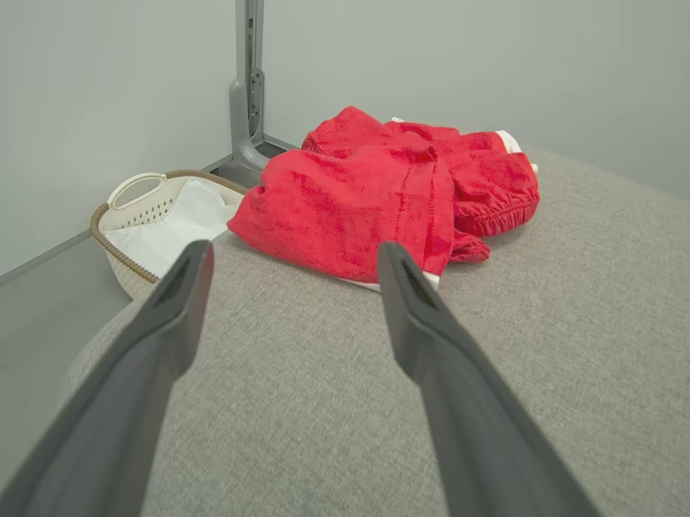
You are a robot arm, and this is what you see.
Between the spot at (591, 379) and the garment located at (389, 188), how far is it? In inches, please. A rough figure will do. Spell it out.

six inches

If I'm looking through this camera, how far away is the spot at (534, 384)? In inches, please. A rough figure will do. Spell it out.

nine inches

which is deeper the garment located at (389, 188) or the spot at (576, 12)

the spot at (576, 12)

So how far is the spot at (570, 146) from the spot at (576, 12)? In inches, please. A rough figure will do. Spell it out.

eight inches

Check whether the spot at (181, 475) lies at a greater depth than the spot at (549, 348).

no

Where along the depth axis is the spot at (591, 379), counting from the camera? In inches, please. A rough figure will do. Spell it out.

nine inches

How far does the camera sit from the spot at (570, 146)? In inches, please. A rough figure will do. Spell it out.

twenty-seven inches

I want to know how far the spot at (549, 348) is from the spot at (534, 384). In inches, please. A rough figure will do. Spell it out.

one inch

